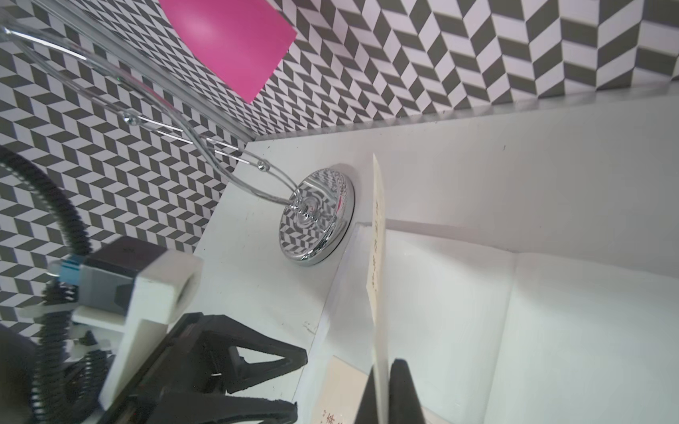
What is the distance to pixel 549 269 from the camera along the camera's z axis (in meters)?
0.198

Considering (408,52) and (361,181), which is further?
(361,181)

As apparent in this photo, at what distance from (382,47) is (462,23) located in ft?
0.305

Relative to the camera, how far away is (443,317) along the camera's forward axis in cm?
23.2

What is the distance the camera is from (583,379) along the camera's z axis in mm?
161

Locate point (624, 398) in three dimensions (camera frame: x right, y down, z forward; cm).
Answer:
(17.4, 10.7, 14.7)

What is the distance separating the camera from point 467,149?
300mm

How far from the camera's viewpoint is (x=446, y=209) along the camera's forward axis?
282 millimetres

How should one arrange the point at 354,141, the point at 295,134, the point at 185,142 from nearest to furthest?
the point at 354,141 < the point at 295,134 < the point at 185,142

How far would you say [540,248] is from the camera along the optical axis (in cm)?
20.9

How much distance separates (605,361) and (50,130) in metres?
0.865

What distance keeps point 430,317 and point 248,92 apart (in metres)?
0.267

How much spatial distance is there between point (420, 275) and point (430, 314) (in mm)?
37

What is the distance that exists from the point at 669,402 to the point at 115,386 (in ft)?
1.049

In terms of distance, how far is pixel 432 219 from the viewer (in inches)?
11.27

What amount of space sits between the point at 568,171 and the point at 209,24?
1.097 ft

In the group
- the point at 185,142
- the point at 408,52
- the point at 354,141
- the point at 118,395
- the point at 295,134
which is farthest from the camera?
the point at 185,142

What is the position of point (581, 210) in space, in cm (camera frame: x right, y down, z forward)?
(19.9, -0.1, 20.4)

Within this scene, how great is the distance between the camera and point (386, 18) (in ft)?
0.916

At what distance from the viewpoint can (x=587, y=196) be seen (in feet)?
0.676

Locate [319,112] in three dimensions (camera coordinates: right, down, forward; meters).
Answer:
(-0.032, -0.166, 0.491)

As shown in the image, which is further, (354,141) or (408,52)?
(354,141)

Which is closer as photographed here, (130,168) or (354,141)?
(354,141)
